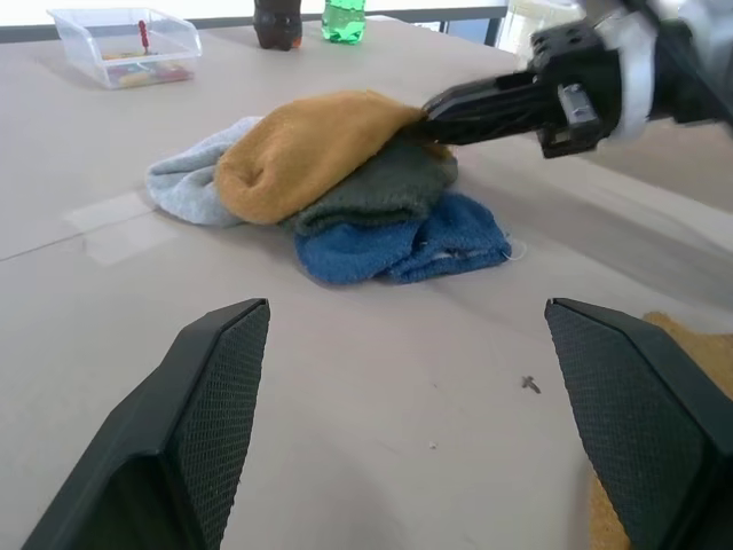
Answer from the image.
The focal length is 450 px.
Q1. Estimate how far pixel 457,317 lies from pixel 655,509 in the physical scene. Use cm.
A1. About 14.2 cm apart.

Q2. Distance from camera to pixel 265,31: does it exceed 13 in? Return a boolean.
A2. True

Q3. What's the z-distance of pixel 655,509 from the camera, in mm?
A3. About 65 mm from the camera.

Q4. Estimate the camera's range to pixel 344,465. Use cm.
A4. Somewhere near 14.5 cm.

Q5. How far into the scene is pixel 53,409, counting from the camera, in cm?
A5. Its depth is about 15.1 cm.

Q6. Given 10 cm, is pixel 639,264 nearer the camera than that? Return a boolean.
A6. False

